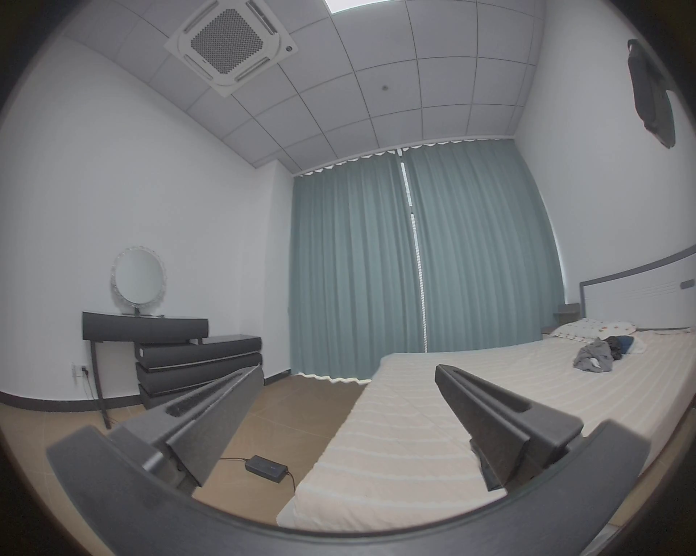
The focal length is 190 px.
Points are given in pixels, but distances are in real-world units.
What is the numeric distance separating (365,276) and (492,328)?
4.814ft

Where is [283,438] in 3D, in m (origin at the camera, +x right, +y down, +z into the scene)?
(-0.394, 0.994, 0.914)

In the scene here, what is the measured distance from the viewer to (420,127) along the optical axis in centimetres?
181.6

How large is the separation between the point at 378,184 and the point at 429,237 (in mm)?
940

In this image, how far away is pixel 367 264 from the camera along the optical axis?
210.7 centimetres

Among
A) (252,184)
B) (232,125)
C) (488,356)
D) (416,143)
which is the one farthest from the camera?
(252,184)

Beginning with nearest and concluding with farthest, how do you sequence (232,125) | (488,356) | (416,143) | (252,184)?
(488,356), (232,125), (416,143), (252,184)

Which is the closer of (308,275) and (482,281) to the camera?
(482,281)

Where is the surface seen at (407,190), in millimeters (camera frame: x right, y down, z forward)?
(726, -1053, 2070)

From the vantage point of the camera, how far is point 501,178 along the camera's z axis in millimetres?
1692

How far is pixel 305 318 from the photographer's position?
7.464ft

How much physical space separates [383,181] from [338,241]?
3.169 feet

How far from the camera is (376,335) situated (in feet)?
6.47

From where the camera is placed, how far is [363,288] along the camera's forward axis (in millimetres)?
2085

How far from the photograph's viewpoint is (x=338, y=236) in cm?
228.7

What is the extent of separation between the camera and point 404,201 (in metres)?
2.06

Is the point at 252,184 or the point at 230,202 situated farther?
the point at 252,184

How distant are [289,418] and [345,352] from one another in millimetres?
993

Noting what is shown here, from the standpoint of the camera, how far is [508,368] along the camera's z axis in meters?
0.80

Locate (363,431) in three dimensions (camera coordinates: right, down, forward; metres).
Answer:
(0.052, 0.473, 0.482)

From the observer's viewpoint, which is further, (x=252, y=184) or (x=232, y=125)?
(x=252, y=184)

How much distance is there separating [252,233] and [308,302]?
1.12 m

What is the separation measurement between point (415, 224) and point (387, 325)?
3.785ft
